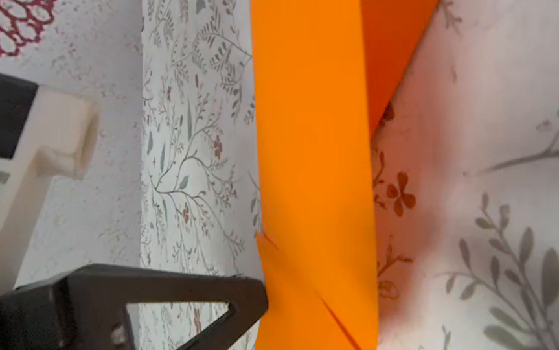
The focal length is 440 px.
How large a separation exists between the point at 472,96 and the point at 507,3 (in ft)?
0.070

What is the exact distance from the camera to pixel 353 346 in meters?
0.140

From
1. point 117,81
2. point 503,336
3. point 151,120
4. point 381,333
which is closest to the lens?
point 503,336

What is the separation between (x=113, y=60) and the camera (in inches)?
22.42

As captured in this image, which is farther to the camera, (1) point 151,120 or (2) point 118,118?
(2) point 118,118

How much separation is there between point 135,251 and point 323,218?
0.518 meters

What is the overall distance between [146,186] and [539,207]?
46.0 cm

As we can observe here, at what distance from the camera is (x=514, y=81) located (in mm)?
91

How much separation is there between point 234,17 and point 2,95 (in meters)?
0.117

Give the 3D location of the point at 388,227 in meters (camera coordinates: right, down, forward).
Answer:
(0.035, 0.015, 0.133)

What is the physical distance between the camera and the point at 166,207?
1.352ft

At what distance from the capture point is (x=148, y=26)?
0.471 m

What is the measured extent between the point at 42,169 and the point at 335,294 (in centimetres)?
12.6

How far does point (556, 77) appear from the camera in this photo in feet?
0.267

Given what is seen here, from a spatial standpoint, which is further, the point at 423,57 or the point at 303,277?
the point at 303,277

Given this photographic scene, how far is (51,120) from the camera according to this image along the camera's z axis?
0.189m

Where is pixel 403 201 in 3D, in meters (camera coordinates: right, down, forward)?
(0.038, 0.007, 0.126)

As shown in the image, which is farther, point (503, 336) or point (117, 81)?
point (117, 81)

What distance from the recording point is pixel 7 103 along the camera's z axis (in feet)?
0.608

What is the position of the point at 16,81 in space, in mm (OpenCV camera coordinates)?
(-98, -34, 187)

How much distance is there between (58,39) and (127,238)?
0.236 metres

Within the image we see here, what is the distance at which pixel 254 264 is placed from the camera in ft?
0.764

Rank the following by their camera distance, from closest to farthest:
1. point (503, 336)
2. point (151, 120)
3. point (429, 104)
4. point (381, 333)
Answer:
point (503, 336), point (429, 104), point (381, 333), point (151, 120)
